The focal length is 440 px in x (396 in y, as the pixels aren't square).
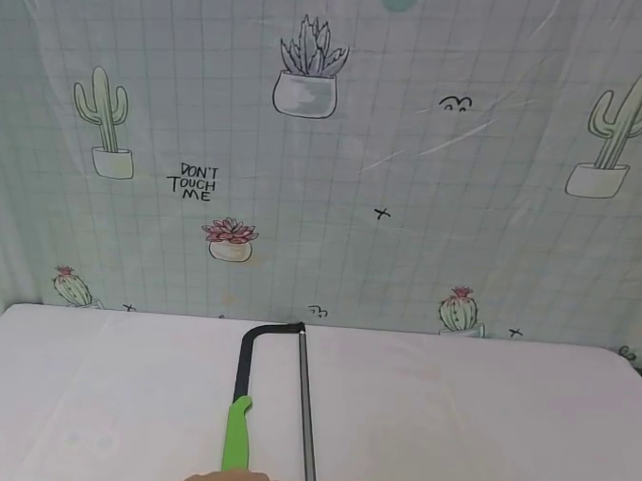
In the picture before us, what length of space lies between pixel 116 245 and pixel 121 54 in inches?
11.92

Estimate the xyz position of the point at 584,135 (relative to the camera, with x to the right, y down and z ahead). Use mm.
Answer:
(305, -137, 605)

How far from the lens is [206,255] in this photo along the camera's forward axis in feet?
2.192

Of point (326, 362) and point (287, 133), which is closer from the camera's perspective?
point (287, 133)

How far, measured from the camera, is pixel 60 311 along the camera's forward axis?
697 millimetres

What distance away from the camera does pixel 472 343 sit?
0.757 metres

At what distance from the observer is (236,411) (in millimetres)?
556

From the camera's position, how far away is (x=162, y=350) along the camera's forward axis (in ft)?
2.110

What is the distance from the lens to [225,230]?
2.140ft

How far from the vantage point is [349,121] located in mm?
580

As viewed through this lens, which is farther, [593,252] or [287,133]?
[593,252]

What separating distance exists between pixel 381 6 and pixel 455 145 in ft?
0.674

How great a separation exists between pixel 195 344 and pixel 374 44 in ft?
1.684

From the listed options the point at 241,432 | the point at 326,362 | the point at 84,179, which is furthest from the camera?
the point at 326,362

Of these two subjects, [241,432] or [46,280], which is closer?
[241,432]

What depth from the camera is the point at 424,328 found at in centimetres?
75.9

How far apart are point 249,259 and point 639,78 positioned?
51.9cm

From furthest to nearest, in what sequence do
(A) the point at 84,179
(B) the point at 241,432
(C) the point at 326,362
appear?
(C) the point at 326,362 > (A) the point at 84,179 > (B) the point at 241,432

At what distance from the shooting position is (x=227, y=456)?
0.497 metres

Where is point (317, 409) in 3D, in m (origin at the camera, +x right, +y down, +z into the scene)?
(-0.005, 0.243, 0.580)

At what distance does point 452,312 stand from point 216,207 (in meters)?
0.413

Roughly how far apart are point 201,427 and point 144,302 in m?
0.281

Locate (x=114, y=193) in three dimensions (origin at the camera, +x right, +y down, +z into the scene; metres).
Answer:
(-0.300, -0.077, 0.609)
